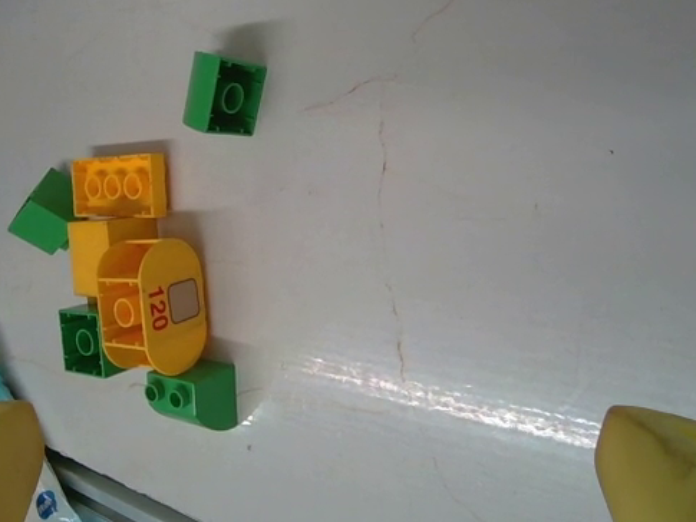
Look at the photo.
[request] What is the Euclidean distance between pixel [468, 383] and pixel [504, 139] in centimeters? Format: JSON
[reply] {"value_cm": 9.1}
[request] From this vantage point, how far off is pixel [504, 139] in centimeters? Format: JSON
[reply] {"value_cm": 19.9}
[request] Q: distance between pixel [439, 337] and pixel [231, 472] in centimeters? Format: JSON
[reply] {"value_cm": 13.8}
[request] In terms of distance to the camera, which is greater: pixel [468, 383] or pixel [231, 472]? Format: JSON
[reply] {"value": "pixel [231, 472]"}
[request] what depth is pixel [439, 337] at
Report lengths in centimeters. Format: JSON
[reply] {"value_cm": 22.2}
[request] please estimate depth for pixel [42, 238]
Report lengths in centimeters. Format: JSON
[reply] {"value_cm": 30.7}
[request] Let me check the distance from pixel [670, 449] to pixel [415, 363]. Report lengths in centimeters. Format: JSON
[reply] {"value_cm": 14.9}
